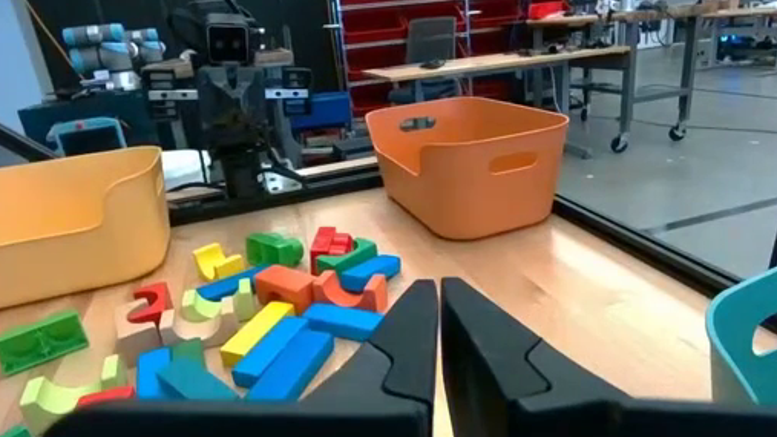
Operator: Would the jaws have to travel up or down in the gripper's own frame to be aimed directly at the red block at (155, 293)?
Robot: Down.
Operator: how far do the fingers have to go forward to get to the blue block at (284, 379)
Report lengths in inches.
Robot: 7.6 in.
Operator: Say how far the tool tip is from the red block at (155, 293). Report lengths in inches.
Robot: 16.6 in.
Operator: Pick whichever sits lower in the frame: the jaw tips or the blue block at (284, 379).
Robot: The blue block at (284, 379).
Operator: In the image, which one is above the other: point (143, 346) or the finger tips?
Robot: The finger tips.
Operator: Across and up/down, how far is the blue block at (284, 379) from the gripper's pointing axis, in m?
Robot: Left: 0.085 m and down: 0.180 m.
